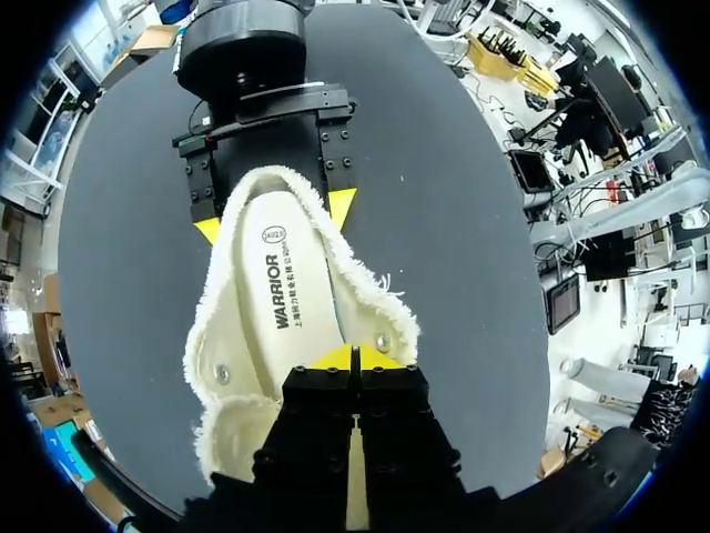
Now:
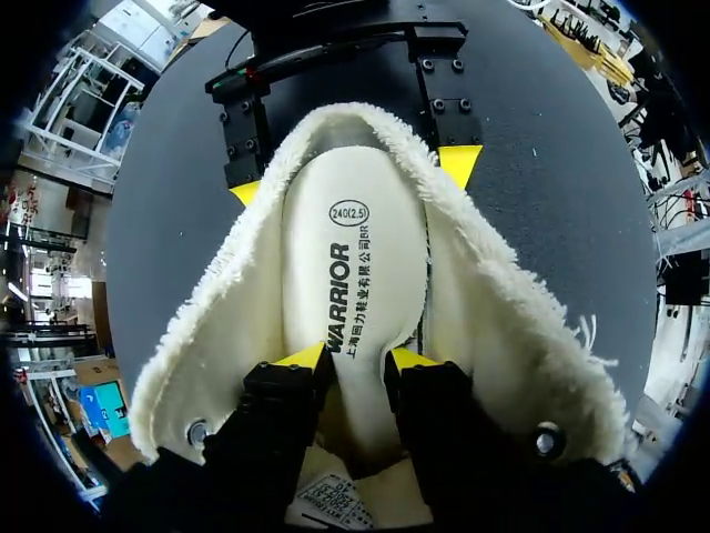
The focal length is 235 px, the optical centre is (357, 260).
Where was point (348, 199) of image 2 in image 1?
[273, 225]
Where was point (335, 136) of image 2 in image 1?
[264, 185]
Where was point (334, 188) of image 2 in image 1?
[264, 219]
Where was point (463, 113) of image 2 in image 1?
[345, 168]
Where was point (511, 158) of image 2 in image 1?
[385, 187]
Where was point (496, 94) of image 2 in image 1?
[380, 138]
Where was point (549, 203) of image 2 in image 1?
[414, 216]
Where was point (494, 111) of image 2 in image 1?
[376, 152]
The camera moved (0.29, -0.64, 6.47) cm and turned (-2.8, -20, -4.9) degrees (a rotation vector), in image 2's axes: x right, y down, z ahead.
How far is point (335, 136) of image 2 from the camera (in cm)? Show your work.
Match in image 1: (264, 185)
Lens distortion: too large to triangulate
Depth by eye ≈ 9.2 cm
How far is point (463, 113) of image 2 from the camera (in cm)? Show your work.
Match in image 1: (345, 168)
Lens distortion: too large to triangulate
Depth by eye ≈ 7.7 cm
